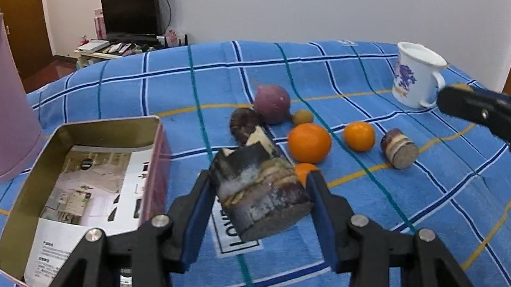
If the purple round fruit @ (272,103) were moved to the other side of the white mug, which way would it travel in the picture, left or right?
Right.
If the image were flipped top to bottom before planning, on which side, left or right, would the white mug appear?
Right.
